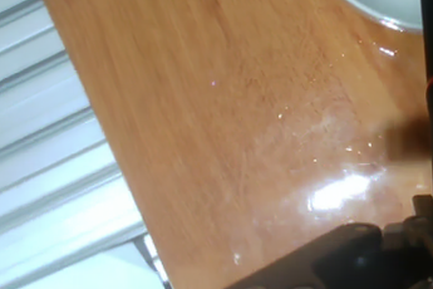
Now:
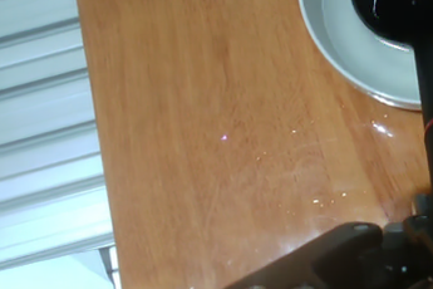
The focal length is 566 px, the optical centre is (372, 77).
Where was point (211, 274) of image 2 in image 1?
[257, 242]
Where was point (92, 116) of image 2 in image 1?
[87, 102]
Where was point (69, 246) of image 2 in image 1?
[100, 244]
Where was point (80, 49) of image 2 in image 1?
[56, 29]
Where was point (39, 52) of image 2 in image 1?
[7, 42]
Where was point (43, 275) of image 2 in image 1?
[80, 278]
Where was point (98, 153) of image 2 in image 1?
[107, 141]
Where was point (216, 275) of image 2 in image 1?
[262, 242]
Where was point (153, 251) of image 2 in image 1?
[191, 232]
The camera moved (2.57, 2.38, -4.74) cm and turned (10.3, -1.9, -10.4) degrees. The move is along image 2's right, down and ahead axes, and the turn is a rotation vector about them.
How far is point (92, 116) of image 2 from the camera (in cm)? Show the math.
Same point in image 1: (87, 102)
Lens distortion: small
Corrected for the turn = (87, 102) rotated by (-10.3, 1.9, 10.4) degrees = (97, 153)
Parallax in y = 153 − 116 = 37 px
Pixels from centre = 153 − 77 = 76 px
Depth = (focal length × move down − pixels from centre × move ahead) / parallax = (566 × 2.38 − 76 × (-4.74)) / 37 = (1347.08 − (-360.24)) / 37 = 1707.32 / 37 = 46.1 cm
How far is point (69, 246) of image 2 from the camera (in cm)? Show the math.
Same point in image 1: (100, 244)
Lens distortion: small
Corrected for the turn = (100, 244) rotated by (-10.3, 1.9, 10.4) degrees = (70, 303)
Parallax in y = 303 − 246 = 57 px
Pixels from centre = 303 − 77 = 226 px
Depth = (focal length × move down − pixels from centre × move ahead) / parallax = (566 × 2.38 − 226 × (-4.74)) / 57 = (1347.08 − (-1071.24)) / 57 = 2418.32 / 57 = 42.4 cm
